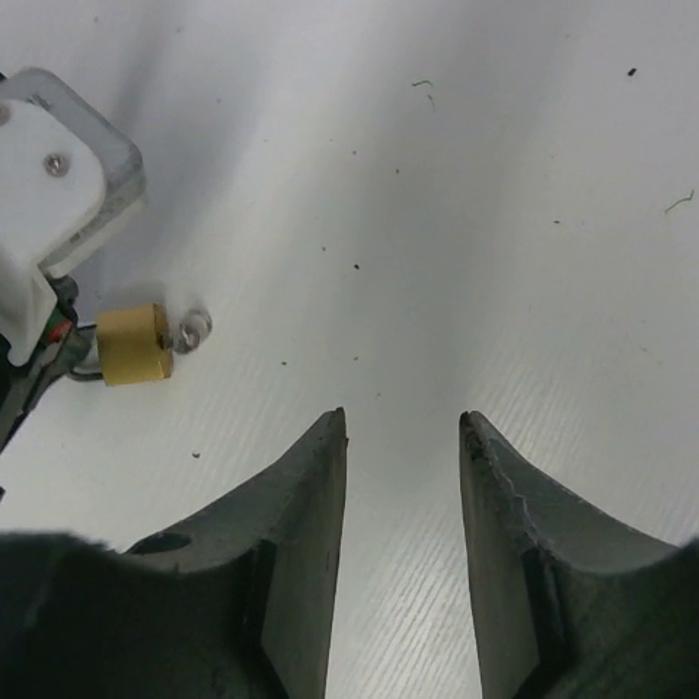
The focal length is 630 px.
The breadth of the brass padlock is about 34 mm.
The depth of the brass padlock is 302 mm.
